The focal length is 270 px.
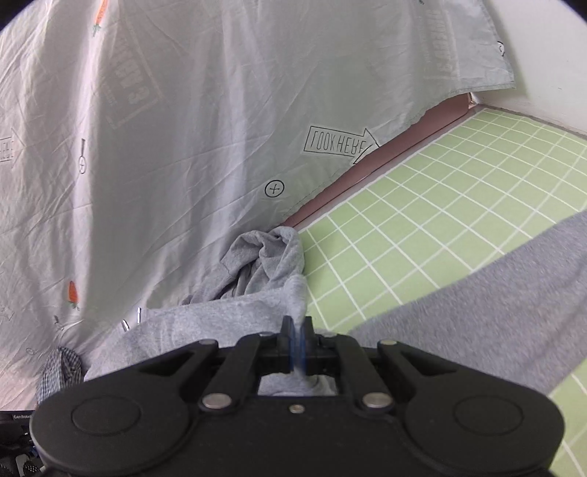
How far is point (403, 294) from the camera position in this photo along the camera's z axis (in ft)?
0.849

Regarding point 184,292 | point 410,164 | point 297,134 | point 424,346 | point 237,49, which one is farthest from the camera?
point 184,292

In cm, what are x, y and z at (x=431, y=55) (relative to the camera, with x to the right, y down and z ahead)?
(22.2, -33.7, 32.9)

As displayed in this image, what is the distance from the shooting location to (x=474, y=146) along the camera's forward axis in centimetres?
33.9

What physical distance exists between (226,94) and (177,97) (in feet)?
0.225

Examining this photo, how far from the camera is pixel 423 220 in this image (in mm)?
307

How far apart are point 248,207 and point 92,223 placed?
0.256 meters

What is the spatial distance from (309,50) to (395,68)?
14.4 cm

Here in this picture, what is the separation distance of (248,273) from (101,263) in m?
0.267

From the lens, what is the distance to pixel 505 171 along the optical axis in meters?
0.275

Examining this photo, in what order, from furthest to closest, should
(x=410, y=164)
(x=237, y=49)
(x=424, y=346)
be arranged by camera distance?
1. (x=410, y=164)
2. (x=237, y=49)
3. (x=424, y=346)

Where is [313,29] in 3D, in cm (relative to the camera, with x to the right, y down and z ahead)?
(1.9, -30.2, 27.4)

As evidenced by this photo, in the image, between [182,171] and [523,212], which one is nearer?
[523,212]

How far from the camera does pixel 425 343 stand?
209 millimetres

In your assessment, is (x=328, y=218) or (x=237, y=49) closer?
(x=237, y=49)

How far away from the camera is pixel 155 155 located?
1.083 feet

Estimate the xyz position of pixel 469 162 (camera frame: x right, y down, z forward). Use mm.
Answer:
(246, -135, 325)

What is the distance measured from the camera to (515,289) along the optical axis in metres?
0.188

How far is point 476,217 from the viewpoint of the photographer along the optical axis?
263mm

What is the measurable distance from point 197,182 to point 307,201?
0.566 feet

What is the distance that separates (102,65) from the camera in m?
0.215

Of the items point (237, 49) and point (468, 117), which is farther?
point (468, 117)

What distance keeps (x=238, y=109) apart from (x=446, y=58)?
36.8cm
